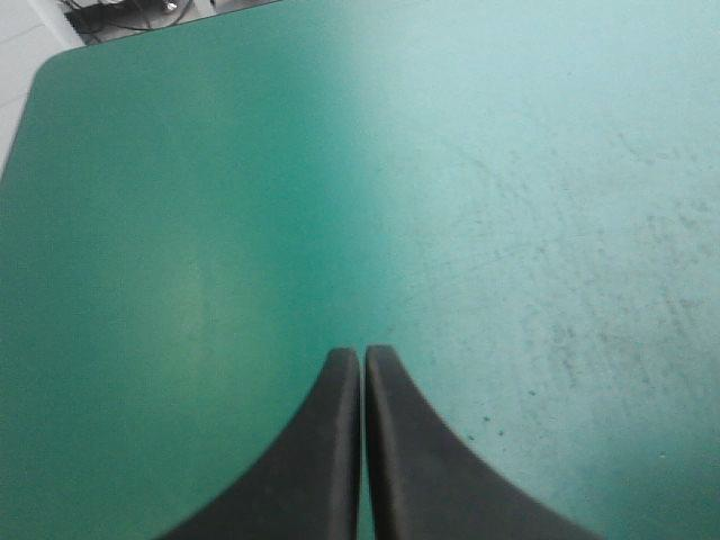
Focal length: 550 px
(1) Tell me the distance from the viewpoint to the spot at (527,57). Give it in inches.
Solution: 17.7 in
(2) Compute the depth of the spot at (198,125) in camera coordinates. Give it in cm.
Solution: 48.1 cm
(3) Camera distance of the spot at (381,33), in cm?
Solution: 49.7 cm
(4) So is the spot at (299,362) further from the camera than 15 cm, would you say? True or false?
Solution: true
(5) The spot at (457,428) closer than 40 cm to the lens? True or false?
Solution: true
